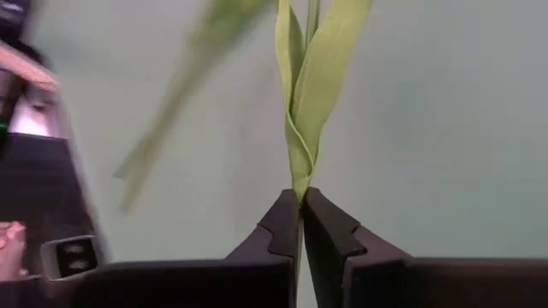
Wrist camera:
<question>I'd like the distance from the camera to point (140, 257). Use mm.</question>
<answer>about 258 millimeters</answer>
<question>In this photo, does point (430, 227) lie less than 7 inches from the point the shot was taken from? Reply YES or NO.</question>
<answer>YES</answer>
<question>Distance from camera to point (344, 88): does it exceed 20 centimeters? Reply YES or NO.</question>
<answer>NO</answer>
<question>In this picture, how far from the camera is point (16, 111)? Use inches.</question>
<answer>about 21 inches</answer>
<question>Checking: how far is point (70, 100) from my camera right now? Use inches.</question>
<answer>about 15 inches</answer>
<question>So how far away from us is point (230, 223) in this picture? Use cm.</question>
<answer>about 20 centimeters</answer>
